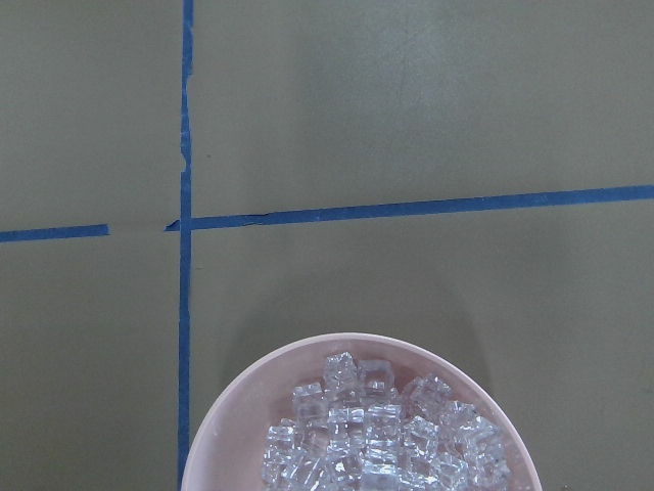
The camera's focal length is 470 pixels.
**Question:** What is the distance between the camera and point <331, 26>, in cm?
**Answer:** 40.1 centimetres

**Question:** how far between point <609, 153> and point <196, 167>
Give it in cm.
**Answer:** 32.8 centimetres

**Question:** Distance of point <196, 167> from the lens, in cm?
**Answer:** 40.8 centimetres

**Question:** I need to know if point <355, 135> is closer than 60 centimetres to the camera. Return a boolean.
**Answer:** True

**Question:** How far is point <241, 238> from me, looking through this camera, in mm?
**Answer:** 393 millimetres

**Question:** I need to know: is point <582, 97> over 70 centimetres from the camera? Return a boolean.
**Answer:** False

